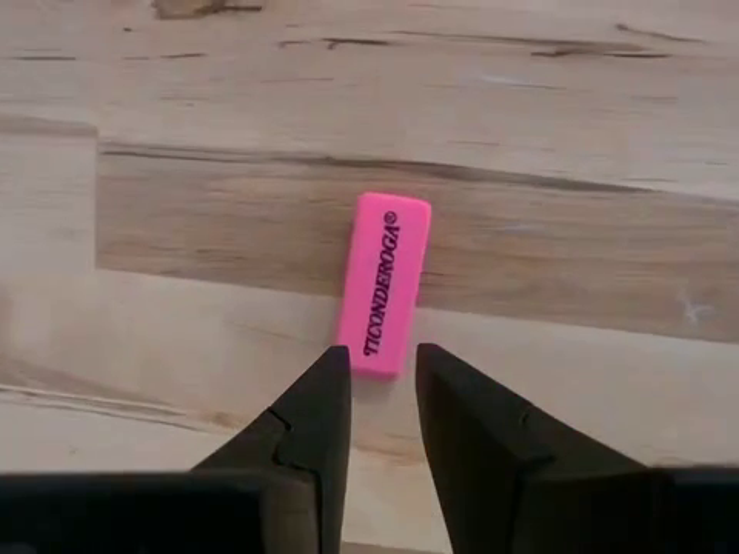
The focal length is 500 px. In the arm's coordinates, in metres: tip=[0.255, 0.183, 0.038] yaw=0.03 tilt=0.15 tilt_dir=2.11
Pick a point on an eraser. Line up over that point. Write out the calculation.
Eraser: pixel (388, 283)
Where the gripper would land: (387, 310)
Offset right in the picture: about 0.000 m
Offset up in the picture: about 0.008 m
Picture right, in the arm's axes = (cos(yaw), sin(yaw)) = (cos(0.03), sin(0.03)) = (1.000, 0.030)
Picture up, in the arm's axes = (-sin(yaw), cos(yaw)) = (-0.030, 1.000)
Move = offset right * picture right + offset up * picture up = 0.000 * (1.000, 0.030) + 0.008 * (-0.030, 1.000) = (0.000, 0.008) m
New position = tip + move = (0.255, 0.183) + (0.000, 0.008) = (0.255, 0.191) m
Distance to move = sqrt(0.000^2 + 0.008^2) = 0.008 m
Lined up before moving (within 0.02 m)? 0.008 < 0.02, so yes
